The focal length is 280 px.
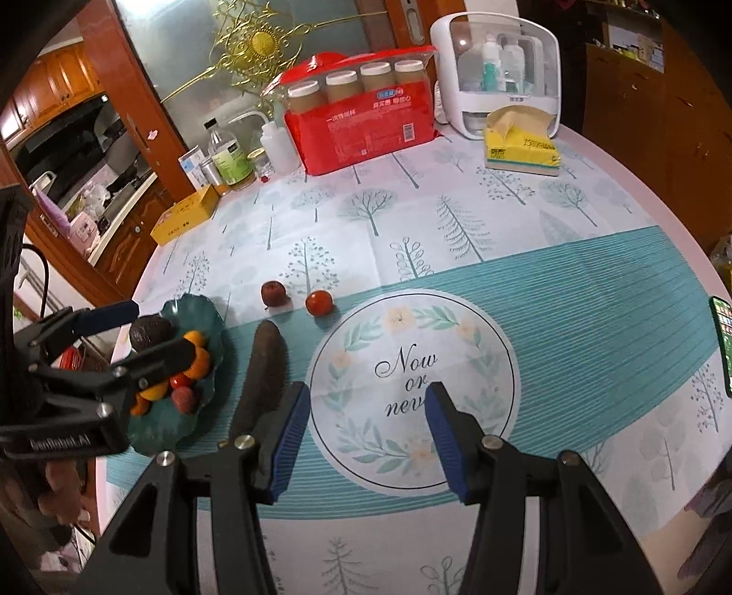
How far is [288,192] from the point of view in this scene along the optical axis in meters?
0.491

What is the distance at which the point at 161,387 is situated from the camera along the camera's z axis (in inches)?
10.37

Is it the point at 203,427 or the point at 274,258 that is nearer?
the point at 203,427

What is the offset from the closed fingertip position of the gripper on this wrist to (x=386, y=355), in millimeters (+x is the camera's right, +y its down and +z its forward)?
(17, 1, 132)

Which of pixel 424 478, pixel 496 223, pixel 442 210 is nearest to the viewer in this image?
pixel 424 478

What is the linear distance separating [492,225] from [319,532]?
15.15 inches

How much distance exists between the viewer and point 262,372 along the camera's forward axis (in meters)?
0.248

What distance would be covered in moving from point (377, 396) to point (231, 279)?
11.19 inches

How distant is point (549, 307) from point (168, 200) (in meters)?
2.070

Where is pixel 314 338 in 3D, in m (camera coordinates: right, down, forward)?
(-0.055, 0.025, 0.290)

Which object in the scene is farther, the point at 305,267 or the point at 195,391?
the point at 305,267

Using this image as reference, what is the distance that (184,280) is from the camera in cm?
42.2

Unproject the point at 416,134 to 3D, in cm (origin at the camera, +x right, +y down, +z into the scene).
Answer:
(9.7, -35.9, 46.6)

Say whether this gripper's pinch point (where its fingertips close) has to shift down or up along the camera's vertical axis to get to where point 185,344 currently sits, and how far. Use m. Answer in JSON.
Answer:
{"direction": "up", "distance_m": 0.021}

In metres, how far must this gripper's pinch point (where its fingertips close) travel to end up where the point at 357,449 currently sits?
0.118

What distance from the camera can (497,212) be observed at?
333 mm

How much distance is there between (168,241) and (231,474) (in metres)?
0.694

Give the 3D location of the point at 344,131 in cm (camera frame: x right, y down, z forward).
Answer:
(-4.0, -32.7, 42.1)

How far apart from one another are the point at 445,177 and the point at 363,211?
0.151 metres

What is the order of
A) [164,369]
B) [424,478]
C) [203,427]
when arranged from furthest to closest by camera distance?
[203,427]
[424,478]
[164,369]

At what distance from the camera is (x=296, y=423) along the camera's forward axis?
0.096 meters

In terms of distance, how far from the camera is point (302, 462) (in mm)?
221

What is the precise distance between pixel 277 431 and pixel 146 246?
1719 millimetres

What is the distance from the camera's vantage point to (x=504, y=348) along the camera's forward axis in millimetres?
236

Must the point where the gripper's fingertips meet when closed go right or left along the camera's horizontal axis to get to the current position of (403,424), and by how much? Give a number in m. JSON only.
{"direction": "right", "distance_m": 0.029}

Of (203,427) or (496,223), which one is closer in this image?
(203,427)

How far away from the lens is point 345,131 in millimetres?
421
